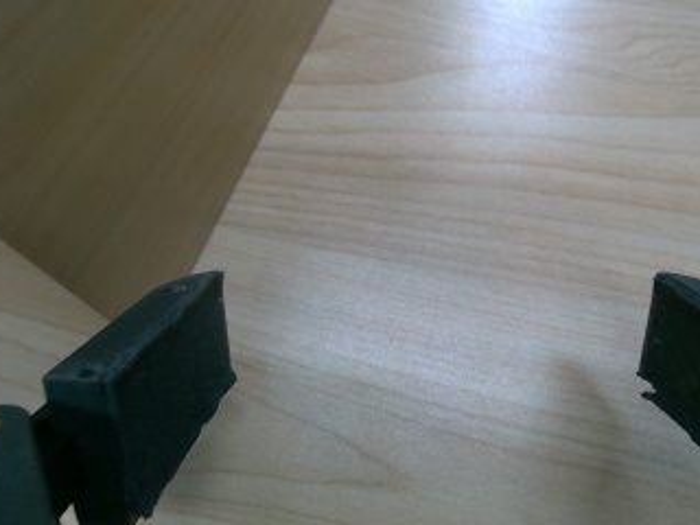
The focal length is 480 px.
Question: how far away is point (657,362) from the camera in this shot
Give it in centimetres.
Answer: 8.1 centimeters

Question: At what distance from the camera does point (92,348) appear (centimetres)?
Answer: 6.5 centimeters

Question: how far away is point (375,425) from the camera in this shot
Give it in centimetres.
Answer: 10.4 centimeters

